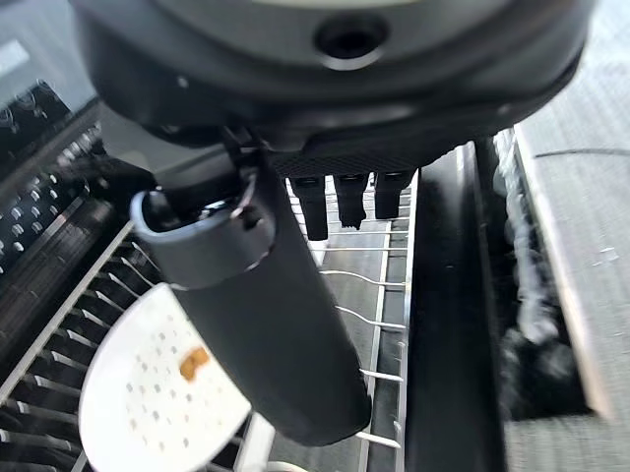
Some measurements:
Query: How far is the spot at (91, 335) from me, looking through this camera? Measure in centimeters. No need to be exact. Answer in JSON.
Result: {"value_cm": 30}
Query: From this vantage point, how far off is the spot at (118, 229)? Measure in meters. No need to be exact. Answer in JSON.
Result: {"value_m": 0.34}
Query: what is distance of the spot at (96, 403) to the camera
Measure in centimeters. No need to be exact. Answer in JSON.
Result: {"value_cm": 27}
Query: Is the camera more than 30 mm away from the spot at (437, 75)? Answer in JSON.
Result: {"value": true}
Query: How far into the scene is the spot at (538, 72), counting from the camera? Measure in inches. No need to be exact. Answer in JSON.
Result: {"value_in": 2}
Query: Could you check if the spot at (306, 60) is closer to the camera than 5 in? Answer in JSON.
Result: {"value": true}
